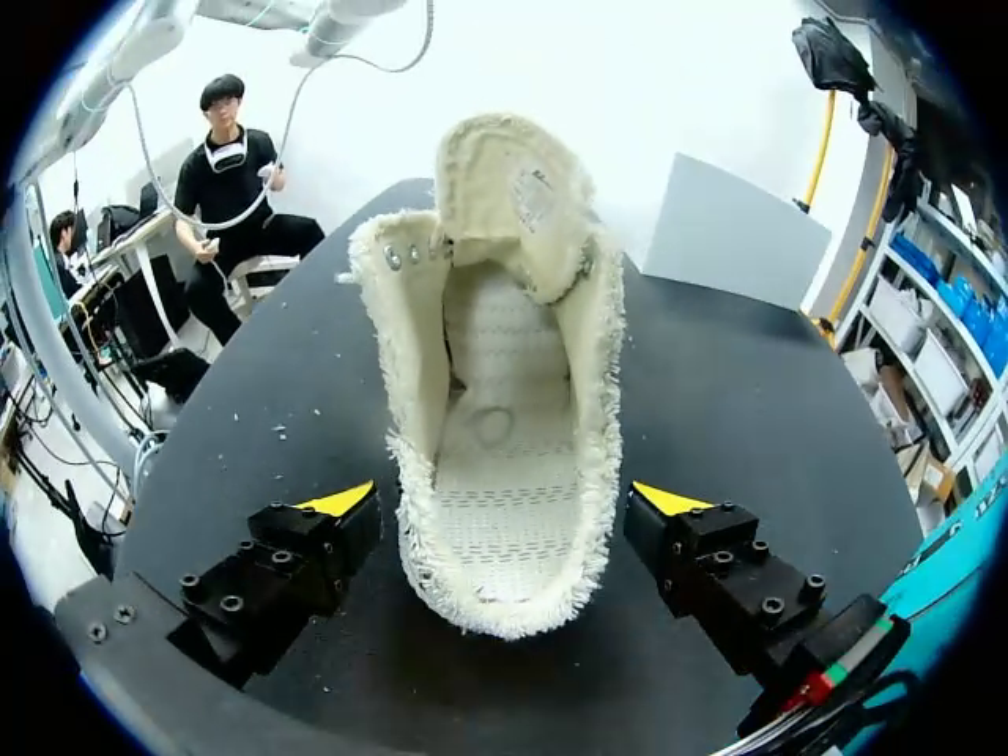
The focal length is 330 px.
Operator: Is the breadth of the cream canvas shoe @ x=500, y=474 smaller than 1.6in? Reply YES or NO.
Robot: NO.
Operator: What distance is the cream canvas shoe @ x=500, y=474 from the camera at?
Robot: Roughly 141mm from the viewpoint.
